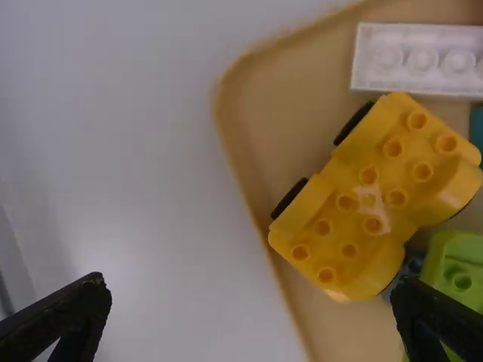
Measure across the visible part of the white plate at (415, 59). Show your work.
Real size ≈ 3.4 cm
Edge pixels: (416, 94), (418, 24)
Size in pixels = √((418 − 416)² + (94 − 24)²) = 70 px
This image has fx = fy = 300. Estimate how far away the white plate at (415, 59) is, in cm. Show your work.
Distance from the camera = focal length × real size / size in pixels = 300 × 3.4 / 70 = 14.6 cm
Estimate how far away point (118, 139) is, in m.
0.183
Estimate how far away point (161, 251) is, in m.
0.181
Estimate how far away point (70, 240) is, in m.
0.190
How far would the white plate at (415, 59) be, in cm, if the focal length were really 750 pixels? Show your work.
Distance from the camera = focal length × real size / size in pixels = 750 × 3.4 / 70 = 36.4 cm
